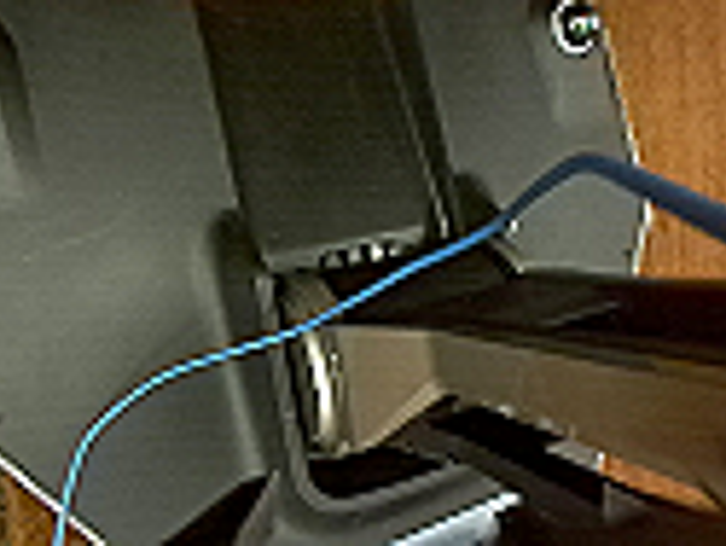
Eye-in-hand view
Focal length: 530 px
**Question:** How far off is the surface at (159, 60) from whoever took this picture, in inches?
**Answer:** Approximately 15.1 inches

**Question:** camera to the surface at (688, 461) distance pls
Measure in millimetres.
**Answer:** Approximately 141 millimetres

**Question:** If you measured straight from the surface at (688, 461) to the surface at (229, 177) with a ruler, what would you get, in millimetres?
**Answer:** Approximately 331 millimetres

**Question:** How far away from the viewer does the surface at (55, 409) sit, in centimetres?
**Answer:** Approximately 33.5 centimetres

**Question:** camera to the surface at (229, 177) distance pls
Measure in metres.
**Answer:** Approximately 0.388 metres

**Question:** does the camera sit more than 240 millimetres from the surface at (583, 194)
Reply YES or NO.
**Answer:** YES

